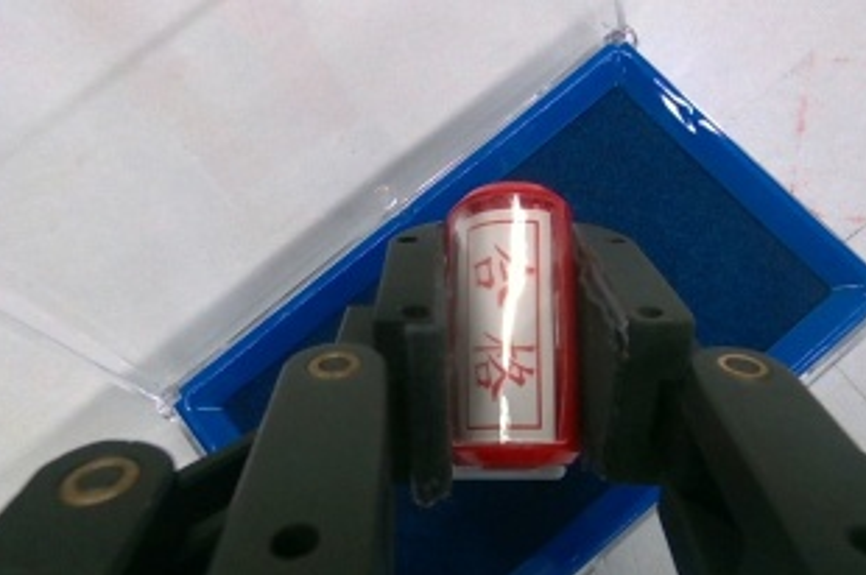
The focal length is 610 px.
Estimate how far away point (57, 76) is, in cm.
17.2
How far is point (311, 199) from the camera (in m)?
0.157
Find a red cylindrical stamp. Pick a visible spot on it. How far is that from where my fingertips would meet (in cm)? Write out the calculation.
Where the fingertips would meet: pixel (490, 309), depth ≈ 10.8 cm
Red cylindrical stamp: pixel (509, 238), depth ≈ 10.1 cm
Forward = object depth − fingertip depth = 10.1 − 10.8 = -0.7 cm
Right of the fingertips ≈ 0.3 cm
Down from the fingertips ≈ -1.1 cm
Straight-line distance = √(forward² + right² + down²) = √((-0.7)² + 0.3² + (-1.1)²) = 1.3 cm
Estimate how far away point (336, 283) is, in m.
0.133
